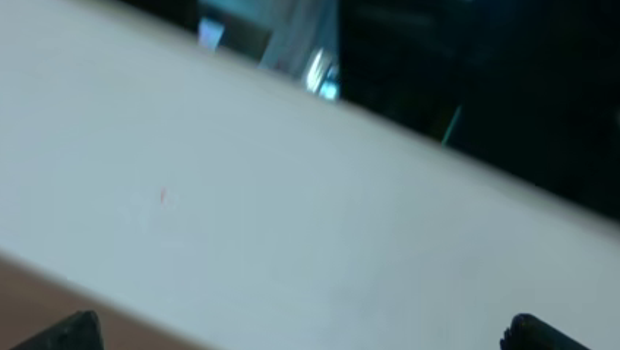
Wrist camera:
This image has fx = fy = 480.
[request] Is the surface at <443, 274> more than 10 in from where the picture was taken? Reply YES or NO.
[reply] YES
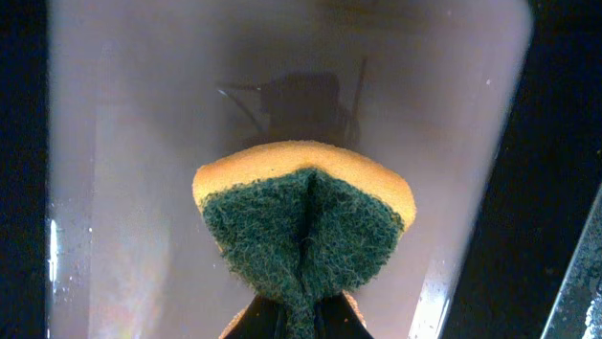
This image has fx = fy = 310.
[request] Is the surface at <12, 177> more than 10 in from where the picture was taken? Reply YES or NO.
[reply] NO
